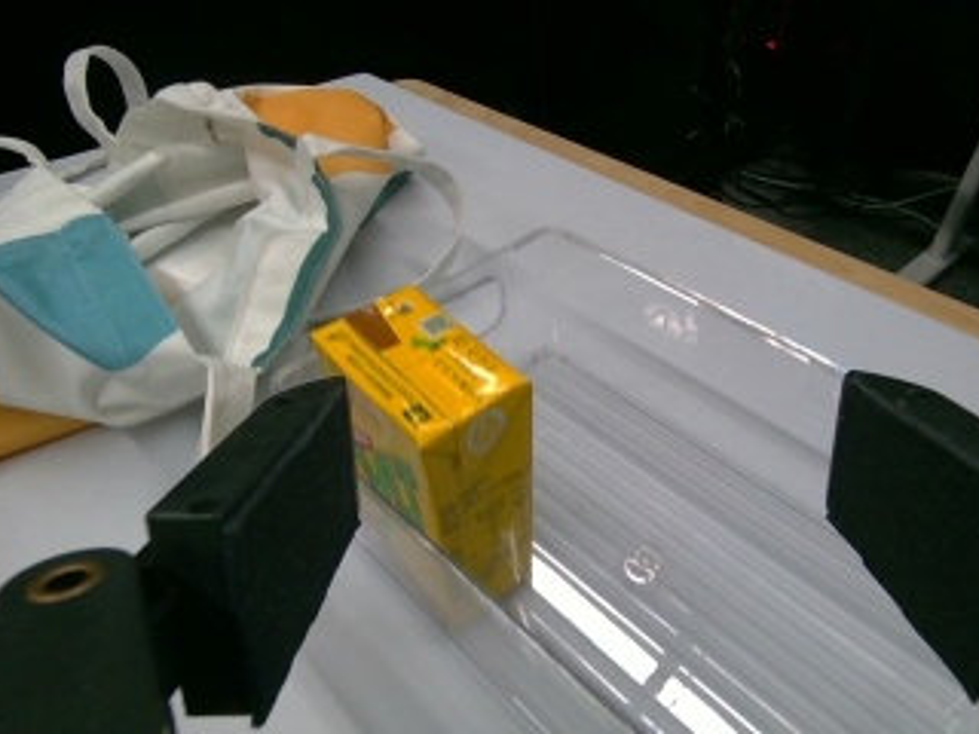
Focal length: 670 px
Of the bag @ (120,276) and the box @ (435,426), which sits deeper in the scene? The bag
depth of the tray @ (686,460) About 32.3 centimeters
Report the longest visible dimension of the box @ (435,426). About 9.3 centimeters
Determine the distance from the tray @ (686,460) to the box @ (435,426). About 17.5 centimeters
